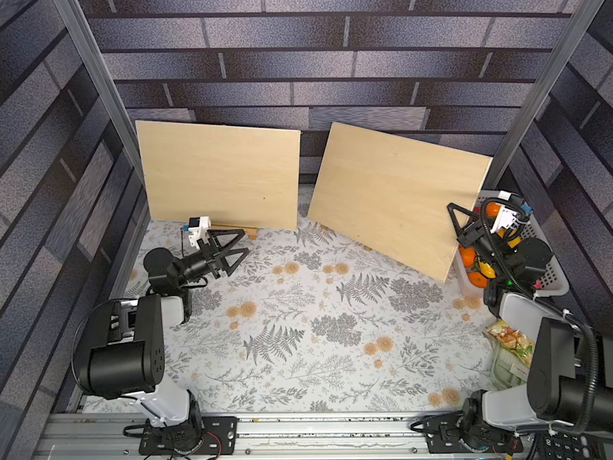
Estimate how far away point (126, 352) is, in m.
0.475
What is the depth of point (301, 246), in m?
1.082
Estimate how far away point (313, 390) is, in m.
0.815
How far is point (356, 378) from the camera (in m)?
0.836
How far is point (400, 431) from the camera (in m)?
0.770
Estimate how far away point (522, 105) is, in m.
1.024
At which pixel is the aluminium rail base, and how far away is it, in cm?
(501, 459), 73.1 cm
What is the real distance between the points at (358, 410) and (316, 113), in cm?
80.4
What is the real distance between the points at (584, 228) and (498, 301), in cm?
36.4
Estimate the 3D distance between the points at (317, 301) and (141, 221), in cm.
67.9
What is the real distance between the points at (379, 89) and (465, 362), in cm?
75.9
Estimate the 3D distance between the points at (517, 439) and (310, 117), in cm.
95.4
